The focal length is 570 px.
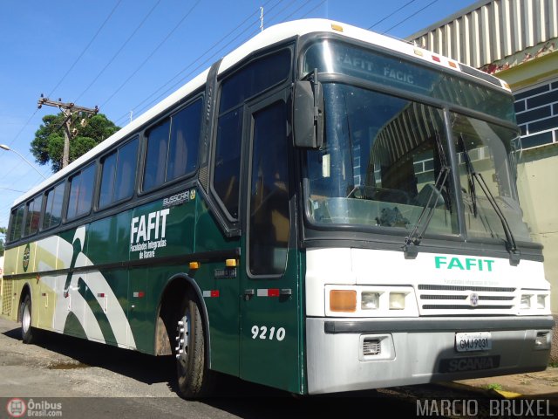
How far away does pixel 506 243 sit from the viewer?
504cm

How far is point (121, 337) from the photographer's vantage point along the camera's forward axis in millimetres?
7344

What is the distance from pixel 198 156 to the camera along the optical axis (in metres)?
5.99

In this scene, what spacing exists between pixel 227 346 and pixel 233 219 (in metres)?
1.13

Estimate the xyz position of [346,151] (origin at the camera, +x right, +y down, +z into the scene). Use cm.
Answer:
(52, -45, 442)

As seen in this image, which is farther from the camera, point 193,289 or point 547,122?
point 547,122

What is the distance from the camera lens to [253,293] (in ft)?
15.7

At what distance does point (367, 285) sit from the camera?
4.16 m

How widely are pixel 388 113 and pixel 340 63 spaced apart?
59cm

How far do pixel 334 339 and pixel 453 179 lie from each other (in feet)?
5.94

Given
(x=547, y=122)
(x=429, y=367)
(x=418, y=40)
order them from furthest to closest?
(x=418, y=40), (x=547, y=122), (x=429, y=367)

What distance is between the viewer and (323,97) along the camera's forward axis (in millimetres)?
4441

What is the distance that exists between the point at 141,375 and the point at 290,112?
4.95 m

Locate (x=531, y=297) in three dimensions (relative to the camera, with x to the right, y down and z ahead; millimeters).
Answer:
(2268, 787, 5129)

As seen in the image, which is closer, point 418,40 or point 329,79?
point 329,79

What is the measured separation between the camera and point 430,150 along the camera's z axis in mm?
4961

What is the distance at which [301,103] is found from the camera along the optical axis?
425 centimetres

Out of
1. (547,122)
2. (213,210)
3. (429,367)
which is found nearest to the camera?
(429,367)

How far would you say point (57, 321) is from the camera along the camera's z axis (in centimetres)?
1003

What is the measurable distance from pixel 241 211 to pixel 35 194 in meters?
9.24

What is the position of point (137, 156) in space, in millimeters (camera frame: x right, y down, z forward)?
(-1880, -700, 7574)

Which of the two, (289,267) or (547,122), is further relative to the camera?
(547,122)

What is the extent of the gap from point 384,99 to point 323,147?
2.50ft
